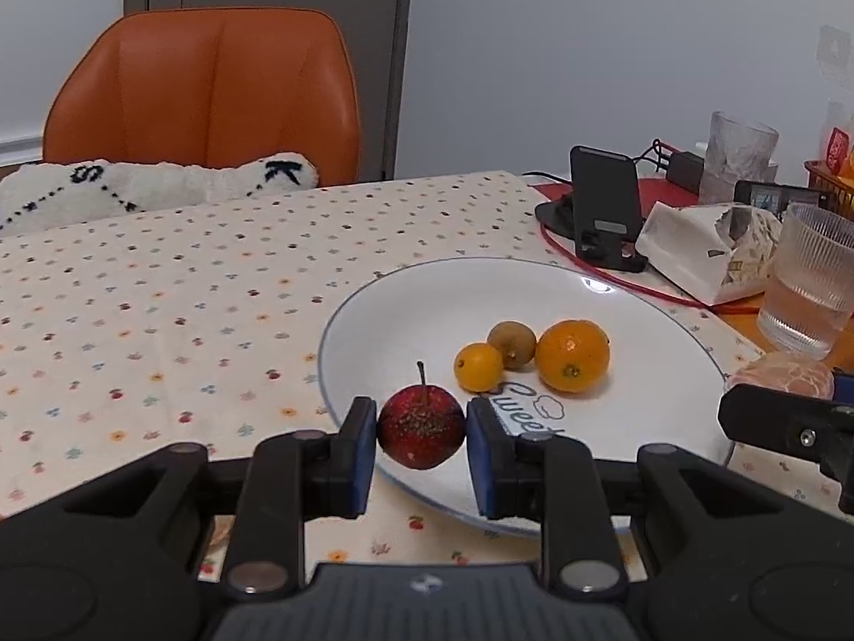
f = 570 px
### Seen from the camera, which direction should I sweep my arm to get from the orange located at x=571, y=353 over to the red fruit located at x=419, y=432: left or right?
Left.

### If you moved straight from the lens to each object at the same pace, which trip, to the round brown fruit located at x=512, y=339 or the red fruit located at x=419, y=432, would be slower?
The round brown fruit.

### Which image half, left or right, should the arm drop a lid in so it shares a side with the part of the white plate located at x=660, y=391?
Right.

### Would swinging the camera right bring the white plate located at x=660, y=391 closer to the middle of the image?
Yes.

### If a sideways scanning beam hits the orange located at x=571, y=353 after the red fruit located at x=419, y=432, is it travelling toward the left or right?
Right.

